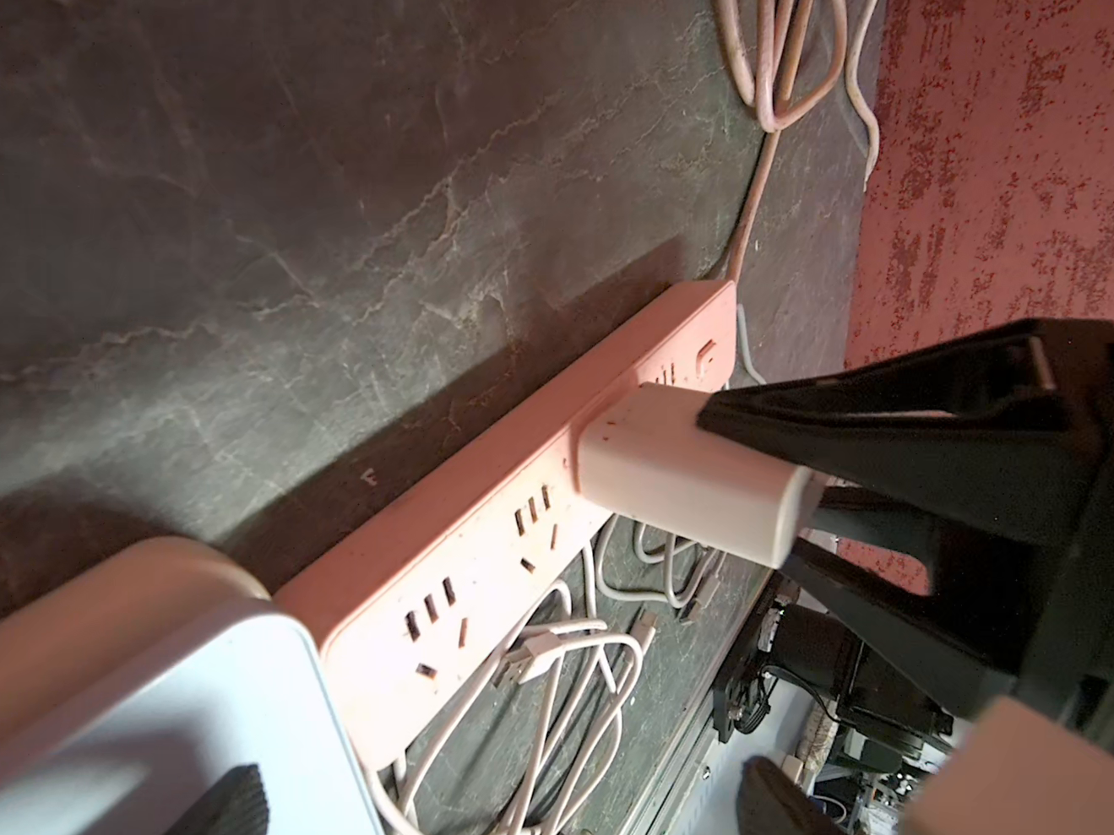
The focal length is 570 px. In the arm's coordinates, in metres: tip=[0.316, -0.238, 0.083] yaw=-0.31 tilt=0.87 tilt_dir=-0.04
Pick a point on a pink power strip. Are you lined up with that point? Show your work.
Pink power strip: pixel (407, 603)
Where the gripper would land, going straight down: (343, 677)
Gap right in the picture ≈ 0.018 m
Gap up in the picture ≈ 0.009 m
Picture right, in the arm's axes = (cos(yaw), sin(yaw)) = (cos(-0.31), sin(-0.31)) = (0.952, -0.305)
Picture up, in the arm's axes = (-sin(yaw), cos(yaw)) = (0.305, 0.952)
Move = gap right × picture right + gap up × picture up = 0.018 × (0.952, -0.305) + 0.009 × (0.305, 0.952) = (0.020, 0.003) m
Goal = tip + move = (0.316, -0.238) + (0.020, 0.003) = (0.336, -0.235) m
Distance to move = √(0.020² + 0.003²) = 0.02022 m
Lined up (within 0.02 m)? 0.02022 ≥ 0.02, so no
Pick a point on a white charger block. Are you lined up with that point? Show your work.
White charger block: pixel (666, 473)
Where the gripper would land, going straight down: (343, 677)
Gap right in the picture ≈ 0.081 m
Gap up in the picture ≈ 0.031 m
Picture right, in the arm's axes = (cos(yaw), sin(yaw)) = (cos(-0.31), sin(-0.31)) = (0.952, -0.305)
Picture up, in the arm's axes = (-sin(yaw), cos(yaw)) = (0.305, 0.952)
Move = gap right × picture right + gap up × picture up = 0.081 × (0.952, -0.305) + 0.031 × (0.305, 0.952) = (0.087, 0.005) m
Goal = tip + move = (0.316, -0.238) + (0.087, 0.005) = (0.403, -0.233) m
Distance to move = √(0.087² + 0.005²) = 0.087 m
Lined up (within 0.02 m)? 0.087 ≥ 0.02, so no
